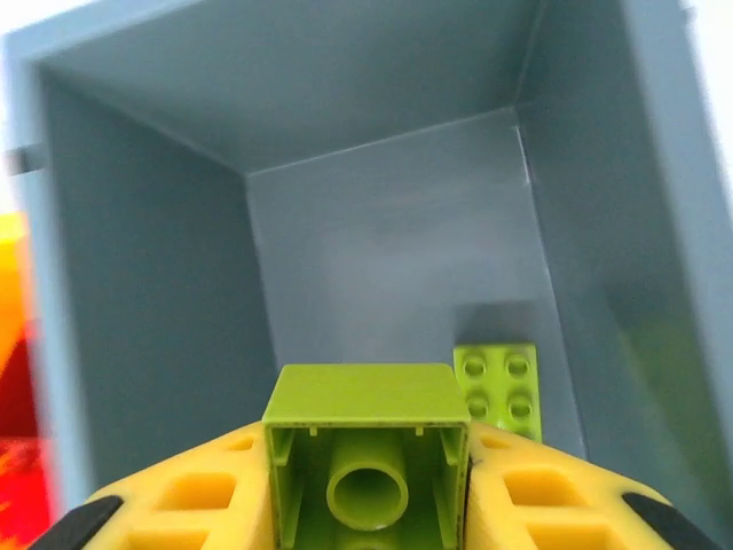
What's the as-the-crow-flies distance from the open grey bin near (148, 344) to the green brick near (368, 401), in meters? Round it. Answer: 0.09 m
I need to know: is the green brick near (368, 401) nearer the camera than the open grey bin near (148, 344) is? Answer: yes
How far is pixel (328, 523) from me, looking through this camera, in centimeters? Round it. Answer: 7 cm
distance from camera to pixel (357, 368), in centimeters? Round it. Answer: 8 cm
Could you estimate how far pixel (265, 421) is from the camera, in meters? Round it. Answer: 0.07 m
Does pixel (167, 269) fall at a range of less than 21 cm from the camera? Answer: yes
